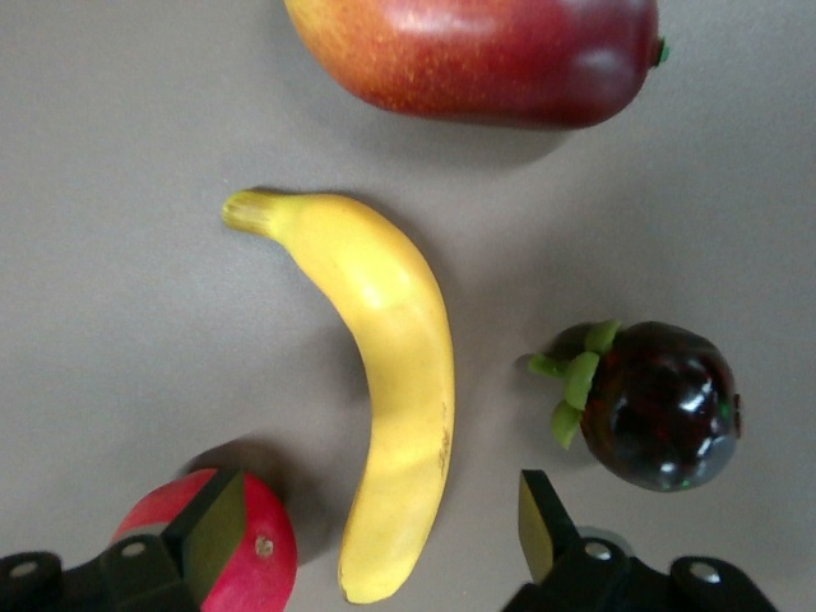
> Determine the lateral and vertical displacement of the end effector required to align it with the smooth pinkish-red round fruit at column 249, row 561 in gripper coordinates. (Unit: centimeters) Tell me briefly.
Go 5.3 centimetres to the left and 3.7 centimetres down.
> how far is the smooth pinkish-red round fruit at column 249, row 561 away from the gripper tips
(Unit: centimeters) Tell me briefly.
About 6.8 centimetres straight-line.
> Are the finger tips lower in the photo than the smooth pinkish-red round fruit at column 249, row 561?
No.
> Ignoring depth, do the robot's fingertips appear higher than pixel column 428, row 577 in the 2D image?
Yes.
